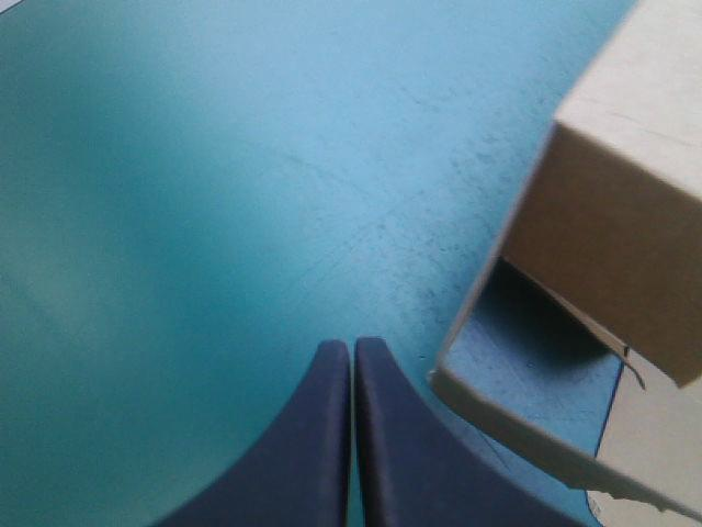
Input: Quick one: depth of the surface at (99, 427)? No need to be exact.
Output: 369 millimetres
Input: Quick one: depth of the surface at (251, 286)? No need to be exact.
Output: 386 millimetres
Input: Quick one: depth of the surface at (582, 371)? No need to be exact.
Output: 354 millimetres
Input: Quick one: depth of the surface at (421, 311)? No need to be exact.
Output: 372 millimetres
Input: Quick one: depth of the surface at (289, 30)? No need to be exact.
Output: 432 millimetres
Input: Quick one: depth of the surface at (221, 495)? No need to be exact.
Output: 64 millimetres
